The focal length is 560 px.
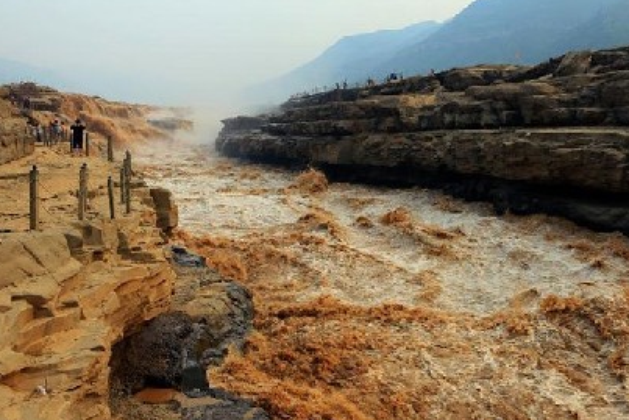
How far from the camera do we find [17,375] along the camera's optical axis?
794cm

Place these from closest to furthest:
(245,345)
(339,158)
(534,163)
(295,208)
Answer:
1. (245,345)
2. (534,163)
3. (295,208)
4. (339,158)

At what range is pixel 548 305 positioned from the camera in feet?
46.4

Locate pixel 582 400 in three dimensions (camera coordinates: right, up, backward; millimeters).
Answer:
(5057, -3583, -10414)

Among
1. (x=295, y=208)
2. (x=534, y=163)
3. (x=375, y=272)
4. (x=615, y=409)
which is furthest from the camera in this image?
(x=295, y=208)

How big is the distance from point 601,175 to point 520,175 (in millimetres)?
3871

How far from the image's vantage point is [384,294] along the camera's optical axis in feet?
53.0

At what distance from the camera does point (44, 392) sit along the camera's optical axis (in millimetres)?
7790

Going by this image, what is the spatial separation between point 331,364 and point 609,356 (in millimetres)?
5938

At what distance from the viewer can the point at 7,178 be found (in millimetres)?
16283

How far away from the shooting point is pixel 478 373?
11.4 metres

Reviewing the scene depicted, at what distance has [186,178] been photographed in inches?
1538

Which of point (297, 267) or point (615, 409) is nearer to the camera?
point (615, 409)

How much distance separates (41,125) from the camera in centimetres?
3540

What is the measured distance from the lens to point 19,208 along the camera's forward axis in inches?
522

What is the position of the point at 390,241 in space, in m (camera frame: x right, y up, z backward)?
(3.00, -1.21, -21.84)

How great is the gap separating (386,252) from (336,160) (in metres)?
16.1

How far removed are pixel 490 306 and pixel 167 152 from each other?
54.0m

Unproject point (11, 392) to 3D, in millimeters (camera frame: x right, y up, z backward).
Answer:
(-3825, -2307, -7612)

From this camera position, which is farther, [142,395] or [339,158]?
[339,158]

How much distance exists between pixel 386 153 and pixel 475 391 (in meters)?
22.3

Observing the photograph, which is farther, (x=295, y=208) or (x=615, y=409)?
(x=295, y=208)

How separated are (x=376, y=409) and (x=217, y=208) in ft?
62.1
